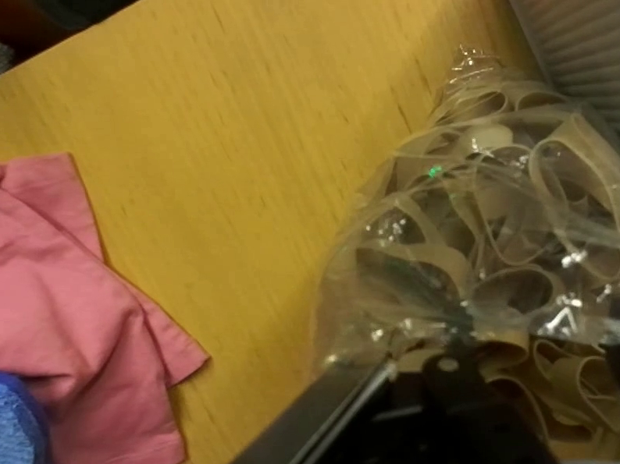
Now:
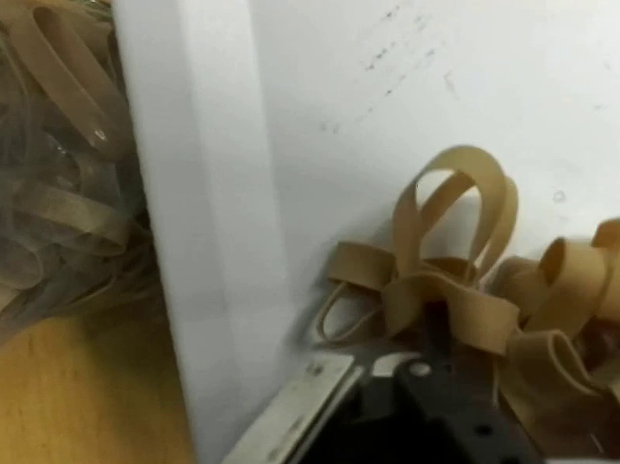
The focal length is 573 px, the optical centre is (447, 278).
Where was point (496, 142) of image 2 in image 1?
out of view
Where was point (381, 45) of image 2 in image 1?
out of view
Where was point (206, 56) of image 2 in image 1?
out of view
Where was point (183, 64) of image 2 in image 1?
out of view
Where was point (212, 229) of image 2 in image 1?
out of view
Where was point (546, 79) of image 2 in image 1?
out of view
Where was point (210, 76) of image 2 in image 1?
out of view
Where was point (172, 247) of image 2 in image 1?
out of view
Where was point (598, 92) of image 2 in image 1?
out of view
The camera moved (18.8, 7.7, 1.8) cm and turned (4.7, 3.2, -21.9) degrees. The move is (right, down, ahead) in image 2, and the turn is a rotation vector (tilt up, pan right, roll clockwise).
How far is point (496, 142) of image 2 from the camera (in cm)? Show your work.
Same point in image 1: out of view, so can't triangulate
Estimated depth ≈ 18.7 cm
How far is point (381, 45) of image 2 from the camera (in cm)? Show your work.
Same point in image 1: out of view, so can't triangulate
Estimated depth ≈ 18.1 cm
